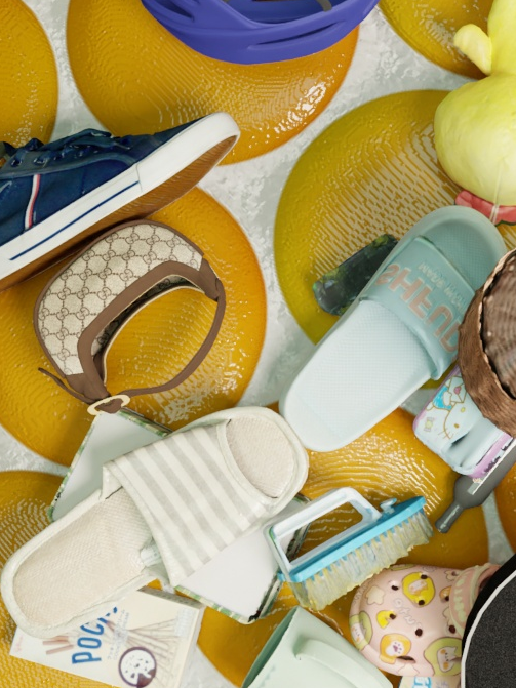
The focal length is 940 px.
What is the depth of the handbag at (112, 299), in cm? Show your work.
Opposite edges: (197, 246), (58, 385)
True span across the line of sight ~ 16.8 cm
Apparent span = sqrt((197 - 58)**2 + (385 - 246)**2) = 197 px
Depth = focal length * true span / apparent span = 940 * 16.8 / 197 = 80.2 cm
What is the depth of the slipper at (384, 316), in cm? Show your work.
Opposite edges: (489, 220), (310, 450)
True span across the line of sight ~ 24.2 cm
Apparent span = sqrt((489 - 310)**2 + (450 - 220)**2) = 291 px
Depth = focal length * true span / apparent span = 940 * 24.2 / 291 = 78.2 cm
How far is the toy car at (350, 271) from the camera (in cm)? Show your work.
Opposite edges: (387, 233), (322, 310)
True span across the line of sight ~ 8.8 cm
Apparent span = sqrt((387 - 322)**2 + (310 - 233)**2) = 101 px
Depth = focal length * true span / apparent span = 940 * 8.8 / 101 = 81.9 cm
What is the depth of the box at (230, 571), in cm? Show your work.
Opposite edges: (65, 473), (282, 585)
True span across the line of sight ~ 20.8 cm
Apparent span = sqrt((282 - 65)**2 + (585 - 473)**2) = 244 px
Depth = focal length * true span / apparent span = 940 * 20.8 / 244 = 80.1 cm
